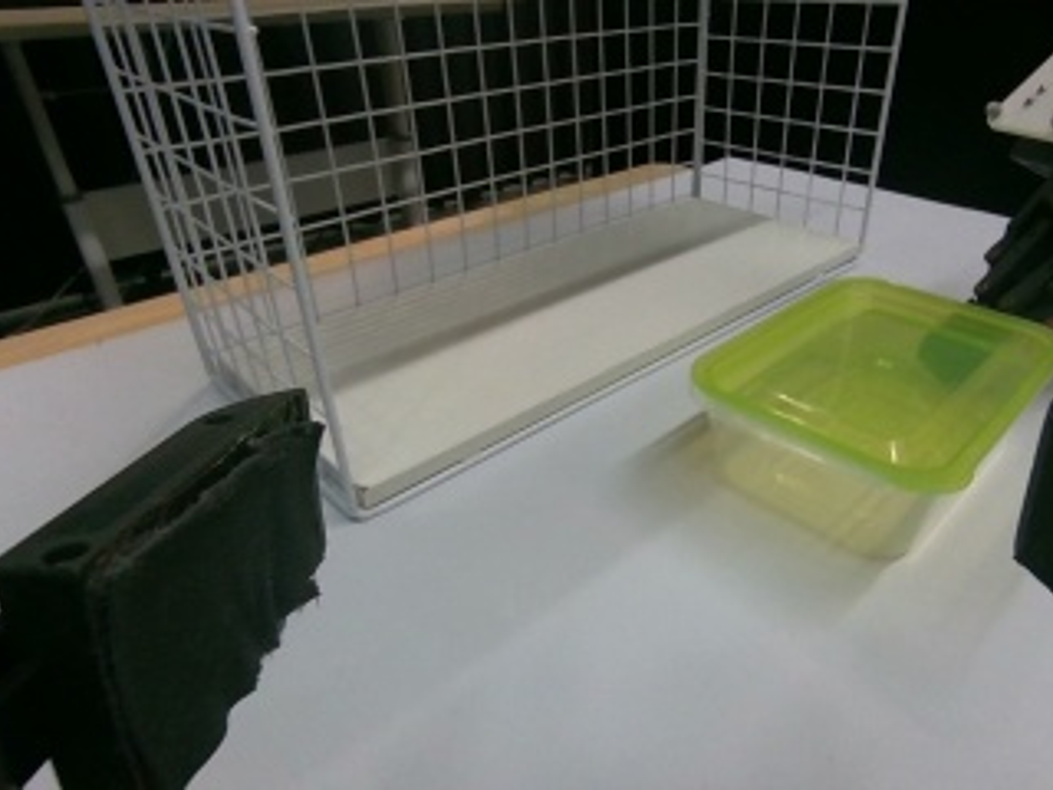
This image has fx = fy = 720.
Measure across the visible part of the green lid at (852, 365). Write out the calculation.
Actual size ≈ 10.8 cm
Opposite edges: (748, 331), (1010, 418)
Size in pixels = sqrt((1010 - 748)^2 + (418 - 331)^2) = 276 px
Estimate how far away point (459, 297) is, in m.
0.43
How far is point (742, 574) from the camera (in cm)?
26.1
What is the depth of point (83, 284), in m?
1.74
